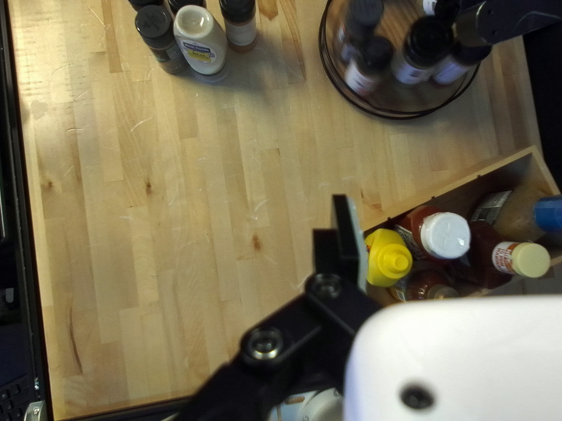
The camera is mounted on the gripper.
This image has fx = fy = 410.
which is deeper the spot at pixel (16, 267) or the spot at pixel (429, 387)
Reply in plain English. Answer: Checking the spot at pixel (16, 267) against the spot at pixel (429, 387), the farther from the camera turns out to be the spot at pixel (16, 267).
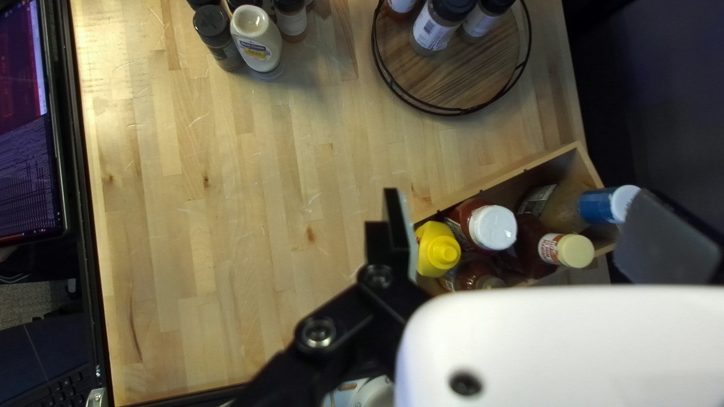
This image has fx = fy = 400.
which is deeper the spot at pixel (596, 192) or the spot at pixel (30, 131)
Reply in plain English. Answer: Checking the spot at pixel (596, 192) against the spot at pixel (30, 131), the farther from the camera turns out to be the spot at pixel (30, 131).
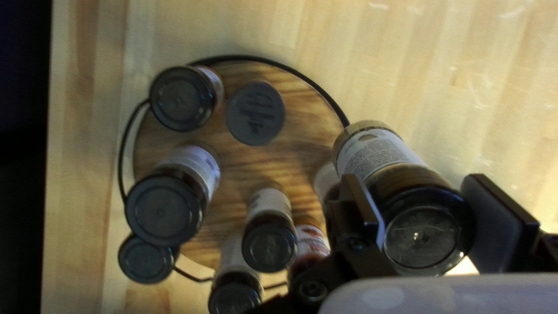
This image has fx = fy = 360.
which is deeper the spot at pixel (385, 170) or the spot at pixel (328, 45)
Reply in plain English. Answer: Checking the spot at pixel (385, 170) against the spot at pixel (328, 45), the farther from the camera turns out to be the spot at pixel (328, 45).
